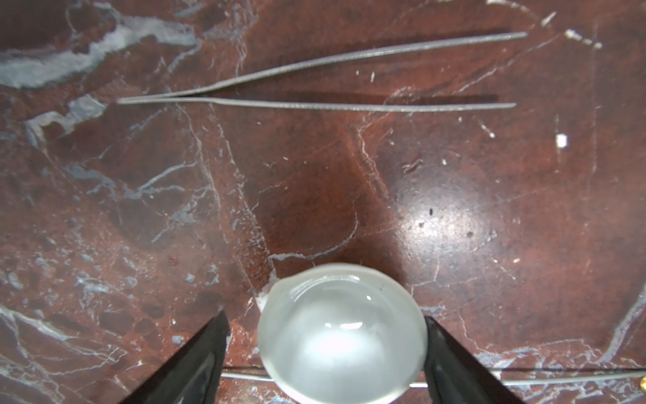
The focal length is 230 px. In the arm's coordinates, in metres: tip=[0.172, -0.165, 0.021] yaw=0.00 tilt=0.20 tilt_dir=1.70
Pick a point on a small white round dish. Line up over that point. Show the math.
Small white round dish: at (341, 336)
Going straight down, the gripper lands at: (319, 332)
Gap right in the picture ≈ 0.008 m
Gap up in the picture ≈ 0.000 m
Picture right, in the arm's axes = (cos(yaw), sin(yaw)) = (cos(0.00), sin(0.00)) = (1.000, 0.000)
Picture up, in the arm's axes = (-sin(yaw), cos(yaw)) = (0.000, 1.000)
Move = gap right × picture right + gap up × picture up = 0.008 × (1.000, 0.000) + 0.000 × (0.000, 1.000) = (0.008, 0.000) m
New position = tip + move = (0.172, -0.165) + (0.008, 0.000) = (0.180, -0.165) m
Distance to move = √(0.008² + 0.000²) = 0.008 m
Lined up to begin with (within 0.02 m)? 0.008 < 0.02, so yes
